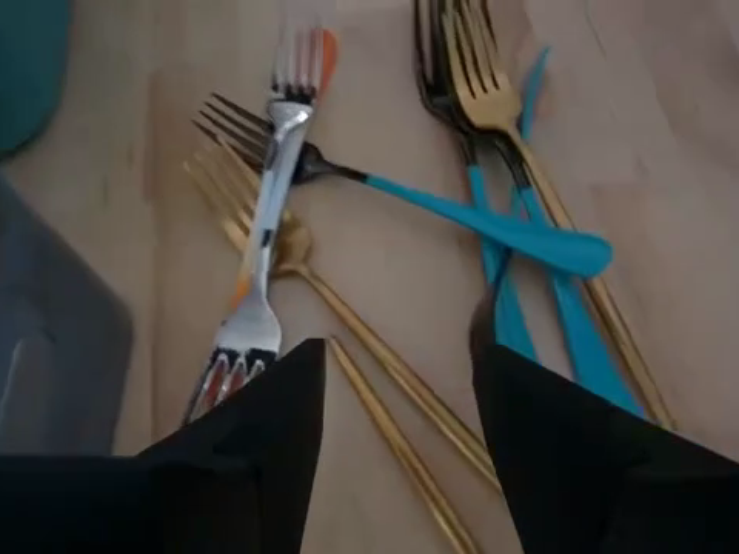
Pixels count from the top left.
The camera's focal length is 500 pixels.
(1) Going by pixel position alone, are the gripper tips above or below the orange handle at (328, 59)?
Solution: below
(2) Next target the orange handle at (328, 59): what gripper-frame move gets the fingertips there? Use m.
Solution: 0.028 metres left, 0.075 metres up, 0.164 metres forward
